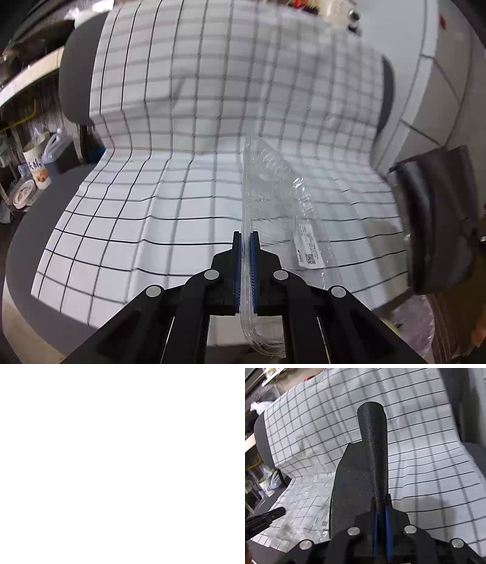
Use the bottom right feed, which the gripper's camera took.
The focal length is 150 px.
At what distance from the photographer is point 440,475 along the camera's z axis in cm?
30.5

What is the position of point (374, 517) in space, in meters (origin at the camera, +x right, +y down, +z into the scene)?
(0.006, 0.033, 0.094)

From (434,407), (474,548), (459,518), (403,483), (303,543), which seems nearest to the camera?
(303,543)

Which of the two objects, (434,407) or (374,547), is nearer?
(374,547)

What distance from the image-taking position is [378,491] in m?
0.110

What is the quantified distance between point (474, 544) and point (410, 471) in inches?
9.38

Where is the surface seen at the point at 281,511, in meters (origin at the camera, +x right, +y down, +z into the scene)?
(-0.176, 0.092, 0.269)

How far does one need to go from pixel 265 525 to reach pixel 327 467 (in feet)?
1.184

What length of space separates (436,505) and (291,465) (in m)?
0.544

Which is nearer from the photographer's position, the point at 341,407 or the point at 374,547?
the point at 374,547

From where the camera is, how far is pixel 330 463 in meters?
0.534

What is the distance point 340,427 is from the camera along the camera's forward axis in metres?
0.471

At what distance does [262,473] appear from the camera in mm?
1369

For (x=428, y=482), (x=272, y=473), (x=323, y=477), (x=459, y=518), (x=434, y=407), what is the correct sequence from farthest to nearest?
(x=272, y=473), (x=323, y=477), (x=434, y=407), (x=428, y=482), (x=459, y=518)

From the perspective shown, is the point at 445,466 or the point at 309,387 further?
the point at 309,387

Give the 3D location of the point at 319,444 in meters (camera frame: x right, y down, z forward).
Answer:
(-0.157, -0.073, 0.495)

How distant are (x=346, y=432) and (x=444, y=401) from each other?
0.314 meters

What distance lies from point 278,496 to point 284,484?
103 mm

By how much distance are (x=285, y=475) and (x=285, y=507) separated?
22.8cm

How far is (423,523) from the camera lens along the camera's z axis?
0.228 m

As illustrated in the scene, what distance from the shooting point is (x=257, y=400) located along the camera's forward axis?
0.937 meters

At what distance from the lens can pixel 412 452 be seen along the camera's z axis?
1.432 feet

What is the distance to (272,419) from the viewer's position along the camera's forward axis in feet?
1.697
